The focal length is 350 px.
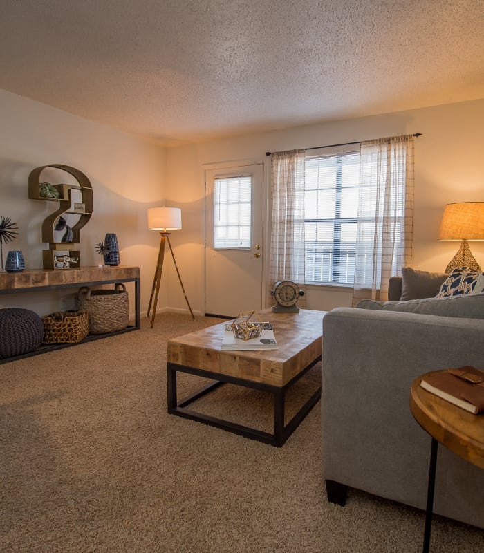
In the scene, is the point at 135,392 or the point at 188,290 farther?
the point at 188,290

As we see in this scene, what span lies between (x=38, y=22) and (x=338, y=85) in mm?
2392

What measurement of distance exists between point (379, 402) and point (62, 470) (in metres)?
1.42

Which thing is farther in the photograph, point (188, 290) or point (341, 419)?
point (188, 290)

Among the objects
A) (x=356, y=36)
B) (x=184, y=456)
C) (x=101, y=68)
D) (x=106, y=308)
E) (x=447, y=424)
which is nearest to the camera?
(x=447, y=424)

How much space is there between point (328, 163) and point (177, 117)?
185 centimetres

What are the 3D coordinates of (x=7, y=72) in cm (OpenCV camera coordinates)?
(-202, -176, 301)

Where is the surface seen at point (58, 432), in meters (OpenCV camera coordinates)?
(-1.00, 0.85, 1.91)

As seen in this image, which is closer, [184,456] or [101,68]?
[184,456]

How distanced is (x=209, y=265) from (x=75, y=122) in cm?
240

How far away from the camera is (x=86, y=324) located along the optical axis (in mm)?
3736

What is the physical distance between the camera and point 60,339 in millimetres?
3514

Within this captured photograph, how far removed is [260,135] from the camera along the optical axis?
4578mm

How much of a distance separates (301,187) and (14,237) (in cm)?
318

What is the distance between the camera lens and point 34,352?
127 inches

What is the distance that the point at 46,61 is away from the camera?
9.21 feet

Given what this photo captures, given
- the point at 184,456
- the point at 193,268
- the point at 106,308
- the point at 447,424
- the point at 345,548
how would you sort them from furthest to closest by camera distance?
1. the point at 193,268
2. the point at 106,308
3. the point at 184,456
4. the point at 345,548
5. the point at 447,424

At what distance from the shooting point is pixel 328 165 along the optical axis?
4176 mm

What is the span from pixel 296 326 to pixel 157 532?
154 cm

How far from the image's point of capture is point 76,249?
13.5ft

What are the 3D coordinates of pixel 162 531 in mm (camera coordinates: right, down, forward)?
(-283, 914, 1249)

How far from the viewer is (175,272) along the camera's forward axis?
5387 mm

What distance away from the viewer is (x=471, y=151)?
136 inches
